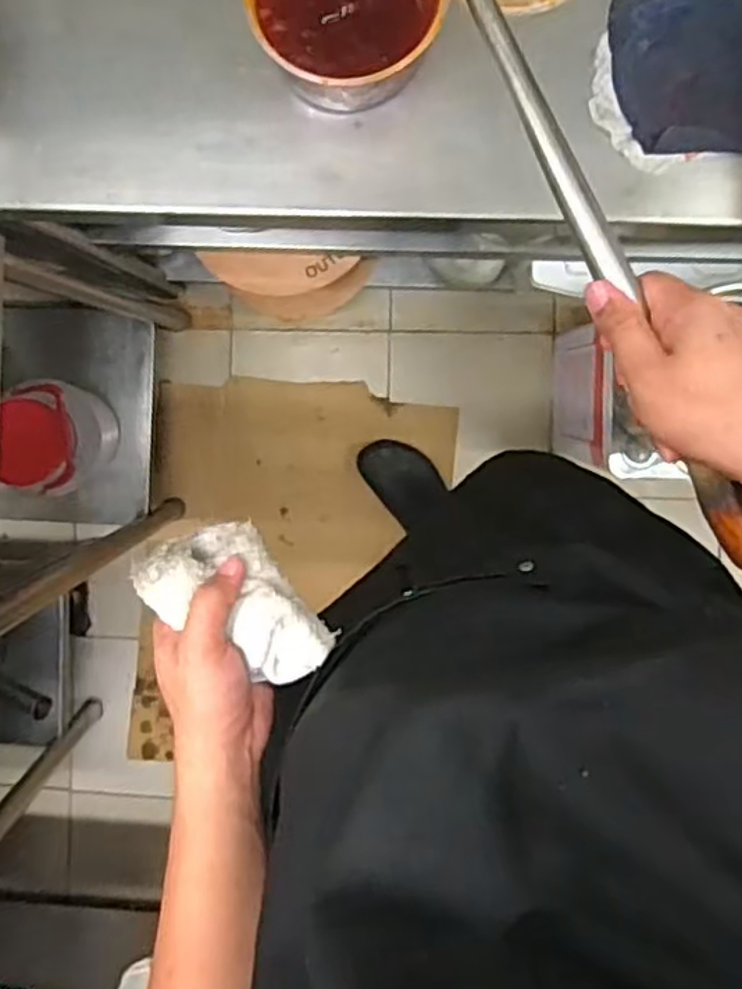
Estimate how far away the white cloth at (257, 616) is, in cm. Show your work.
Endpoints: (178, 535), (287, 686)
True span: about 11.9 cm
Span in pixels = sqrt((287 - 178)^2 + (686 - 535)^2) = 186 px
Focal length: about 790 px
Distance from the camera = focal length * true span / span in pixels = 790 * 11.9 / 186 = 50.5 cm
